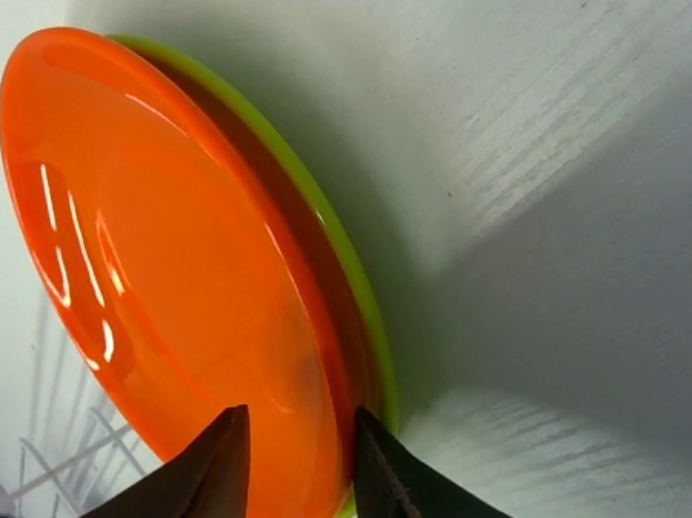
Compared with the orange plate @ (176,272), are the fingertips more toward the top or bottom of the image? bottom
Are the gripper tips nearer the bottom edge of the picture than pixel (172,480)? no
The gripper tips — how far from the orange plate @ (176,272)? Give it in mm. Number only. 64
